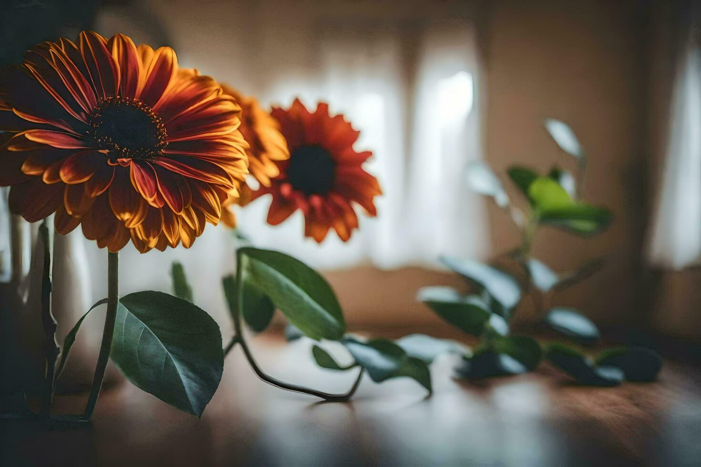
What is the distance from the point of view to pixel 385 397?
0.49 metres

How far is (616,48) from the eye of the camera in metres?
1.12

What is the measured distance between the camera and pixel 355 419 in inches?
17.1

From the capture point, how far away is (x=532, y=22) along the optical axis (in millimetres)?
1159

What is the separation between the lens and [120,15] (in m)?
0.48

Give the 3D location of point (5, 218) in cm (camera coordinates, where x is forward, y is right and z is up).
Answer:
(39, -30, 1)

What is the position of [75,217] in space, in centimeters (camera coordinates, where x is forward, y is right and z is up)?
(27, -16, 1)

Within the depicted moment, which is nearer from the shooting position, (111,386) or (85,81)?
(85,81)

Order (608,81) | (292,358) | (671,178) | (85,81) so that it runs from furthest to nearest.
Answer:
(608,81), (671,178), (292,358), (85,81)

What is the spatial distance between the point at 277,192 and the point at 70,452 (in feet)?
0.87

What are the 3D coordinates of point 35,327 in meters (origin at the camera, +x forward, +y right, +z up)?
(0.40, -0.28, -0.08)

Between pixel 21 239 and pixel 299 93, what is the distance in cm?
84

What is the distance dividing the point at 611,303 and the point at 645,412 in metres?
0.73

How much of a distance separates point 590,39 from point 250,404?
117 centimetres

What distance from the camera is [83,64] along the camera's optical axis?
0.30 m

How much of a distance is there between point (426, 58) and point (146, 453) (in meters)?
1.06

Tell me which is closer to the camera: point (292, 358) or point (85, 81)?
point (85, 81)

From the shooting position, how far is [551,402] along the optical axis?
497mm

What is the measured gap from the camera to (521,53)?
1.16 m

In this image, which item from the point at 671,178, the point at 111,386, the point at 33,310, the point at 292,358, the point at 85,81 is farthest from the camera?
the point at 671,178

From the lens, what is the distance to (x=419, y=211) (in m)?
1.18

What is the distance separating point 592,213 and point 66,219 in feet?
1.96

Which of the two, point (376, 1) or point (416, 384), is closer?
point (416, 384)
